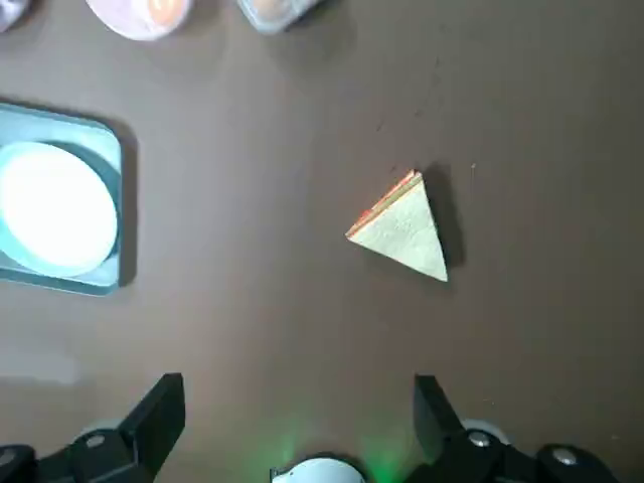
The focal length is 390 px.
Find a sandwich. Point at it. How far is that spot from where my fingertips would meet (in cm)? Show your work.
Where the fingertips would meet: pixel (301, 379), depth ≈ 15.6 cm
Sandwich: pixel (403, 225), depth ≈ 48.8 cm
Ahead = object depth - fingertip depth = 48.8 - 15.6 = 33.2 cm
Right of the fingertips ≈ 10.8 cm
Down from the fingertips ≈ -7.6 cm
Total distance = sqrt(ahead^2 + right^2 + down^2) = sqrt(33.2^2 + 10.8^2 + (-7.6)^2) = 35.7 cm
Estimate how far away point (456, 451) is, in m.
0.092
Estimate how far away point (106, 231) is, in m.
0.533
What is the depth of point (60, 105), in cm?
49.6
